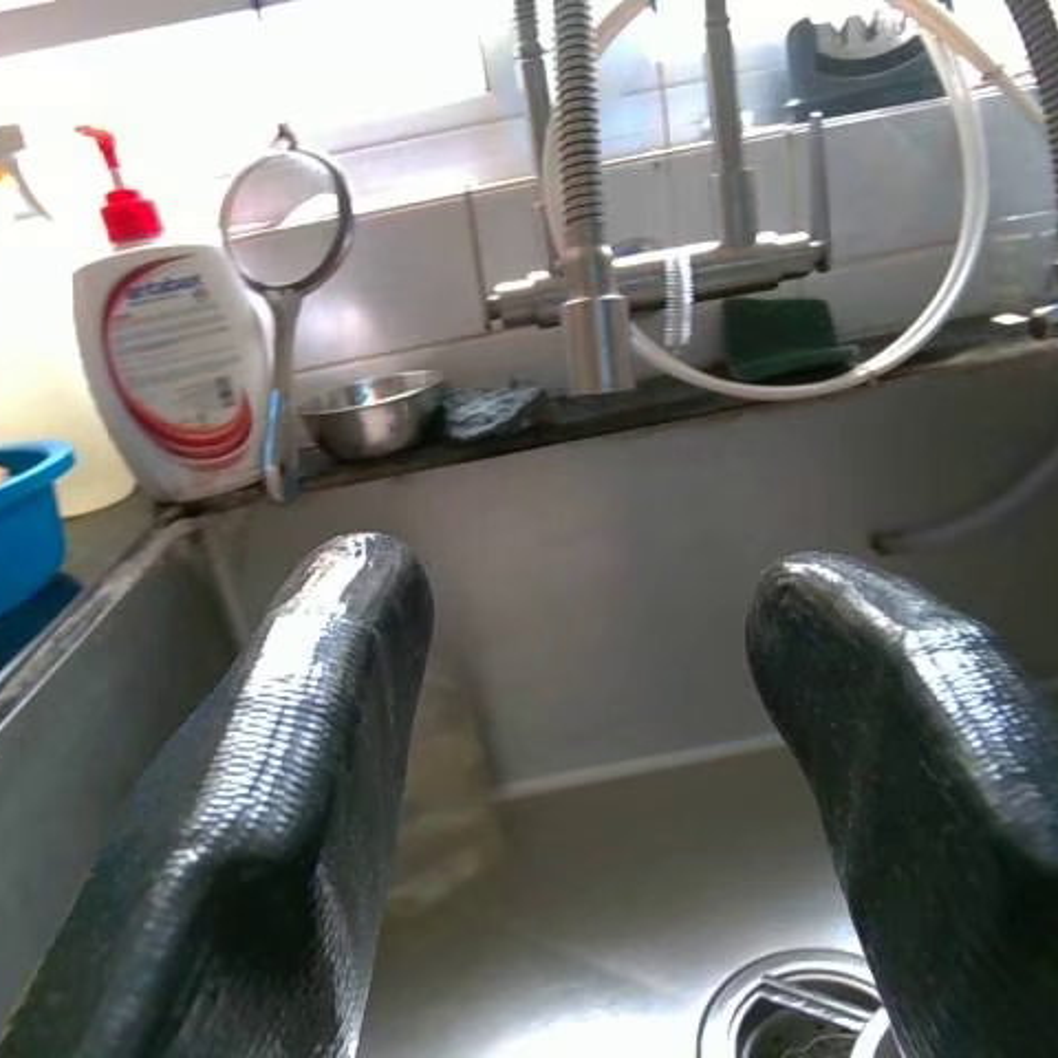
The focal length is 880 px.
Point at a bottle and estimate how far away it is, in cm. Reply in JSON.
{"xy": [166, 318], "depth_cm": 45.7}
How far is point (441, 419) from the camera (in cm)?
50.3
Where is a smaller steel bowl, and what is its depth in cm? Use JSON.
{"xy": [371, 417], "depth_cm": 48.0}
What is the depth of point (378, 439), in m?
0.485
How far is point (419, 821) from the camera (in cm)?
49.1
